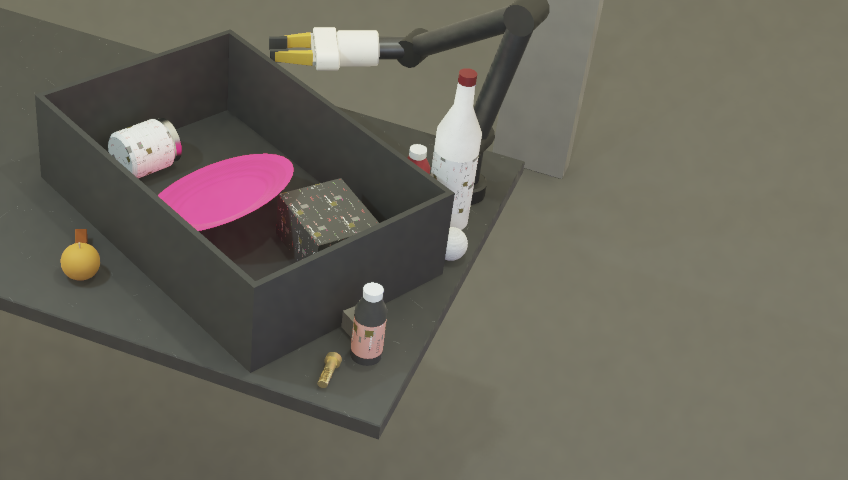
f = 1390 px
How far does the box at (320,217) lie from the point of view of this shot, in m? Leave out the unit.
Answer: 2.27
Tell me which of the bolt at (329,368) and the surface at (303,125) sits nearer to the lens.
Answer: bolt at (329,368)
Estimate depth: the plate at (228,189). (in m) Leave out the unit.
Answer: 2.39
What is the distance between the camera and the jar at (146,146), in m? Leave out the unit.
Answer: 2.39
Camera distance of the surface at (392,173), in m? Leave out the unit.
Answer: 2.32
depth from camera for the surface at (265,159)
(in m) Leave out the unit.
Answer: 2.42
